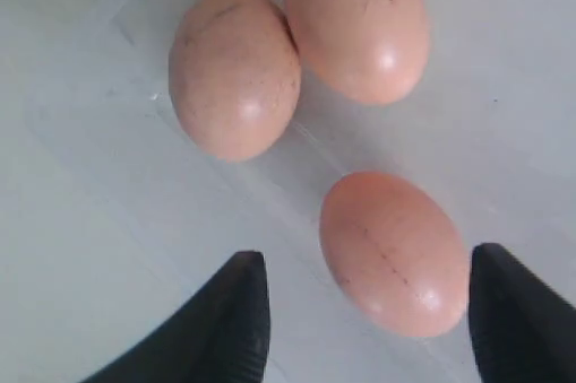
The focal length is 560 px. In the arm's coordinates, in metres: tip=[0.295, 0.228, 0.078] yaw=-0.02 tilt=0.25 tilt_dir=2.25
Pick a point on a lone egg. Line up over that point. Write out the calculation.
Lone egg: at (394, 252)
Spot straight below the gripper: (390, 217)
Offset right in the image ≈ 0.002 m
Offset up in the image ≈ -0.009 m
Image right, in the arm's axes = (cos(yaw), sin(yaw)) = (cos(-0.02), sin(-0.02)) = (1.000, -0.020)
Image up, in the arm's axes = (-sin(yaw), cos(yaw)) = (0.020, 1.000)
Move = offset right × image right + offset up × image up = 0.002 × (1.000, -0.020) + (-0.009) × (0.020, 1.000) = (0.002, -0.009) m
Target = tip + move = (0.295, 0.228) + (0.002, -0.009) = (0.297, 0.219) m
Distance to move = √(0.002² + (-0.009)²) = 0.009 m
Already lined up (within 0.02 m)? 0.009 < 0.02, so yes
